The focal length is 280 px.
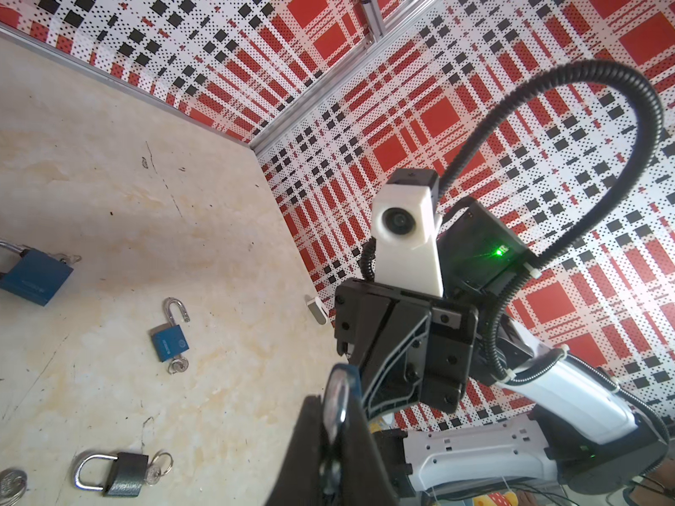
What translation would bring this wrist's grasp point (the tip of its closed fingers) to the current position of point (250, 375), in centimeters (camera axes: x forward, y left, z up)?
(36.5, 13.7, -13.5)

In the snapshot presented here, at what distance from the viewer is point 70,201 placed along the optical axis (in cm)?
34.4

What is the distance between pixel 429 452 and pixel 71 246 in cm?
54.0

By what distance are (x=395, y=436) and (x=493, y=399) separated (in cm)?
36.8

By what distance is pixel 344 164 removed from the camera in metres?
0.806

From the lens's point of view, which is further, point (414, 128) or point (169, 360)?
point (414, 128)

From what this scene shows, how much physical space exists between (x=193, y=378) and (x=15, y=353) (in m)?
0.176

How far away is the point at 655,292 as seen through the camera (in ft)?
1.905

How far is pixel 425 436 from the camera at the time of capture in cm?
46.0

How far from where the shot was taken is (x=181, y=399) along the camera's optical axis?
13.83 inches

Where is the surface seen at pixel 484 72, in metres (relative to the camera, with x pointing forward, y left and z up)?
(0.672, -0.345, 0.395)

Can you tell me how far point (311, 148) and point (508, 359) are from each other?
28.40 inches

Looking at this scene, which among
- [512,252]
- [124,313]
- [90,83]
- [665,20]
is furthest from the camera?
[665,20]

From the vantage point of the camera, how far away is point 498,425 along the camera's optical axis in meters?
0.429

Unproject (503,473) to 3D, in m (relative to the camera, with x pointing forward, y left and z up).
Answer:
(0.392, -0.223, -0.277)

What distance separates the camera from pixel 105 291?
13.14 inches

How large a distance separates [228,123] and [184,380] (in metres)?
0.639

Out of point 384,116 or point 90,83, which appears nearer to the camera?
point 90,83

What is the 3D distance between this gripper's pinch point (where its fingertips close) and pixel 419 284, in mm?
134

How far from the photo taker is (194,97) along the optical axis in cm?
65.6

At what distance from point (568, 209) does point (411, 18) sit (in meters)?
0.561

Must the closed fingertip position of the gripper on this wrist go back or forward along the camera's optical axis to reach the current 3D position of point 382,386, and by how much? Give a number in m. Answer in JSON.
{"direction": "forward", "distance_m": 0.074}

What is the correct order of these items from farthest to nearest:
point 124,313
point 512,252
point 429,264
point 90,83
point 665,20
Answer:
1. point 665,20
2. point 90,83
3. point 124,313
4. point 512,252
5. point 429,264

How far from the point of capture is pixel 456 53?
0.692 m

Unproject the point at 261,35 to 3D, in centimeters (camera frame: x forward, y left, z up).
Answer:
(60.4, 16.3, 43.8)

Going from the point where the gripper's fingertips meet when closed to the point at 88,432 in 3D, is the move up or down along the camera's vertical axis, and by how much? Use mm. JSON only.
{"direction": "down", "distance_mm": 110}

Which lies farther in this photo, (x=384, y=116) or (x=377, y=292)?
(x=384, y=116)
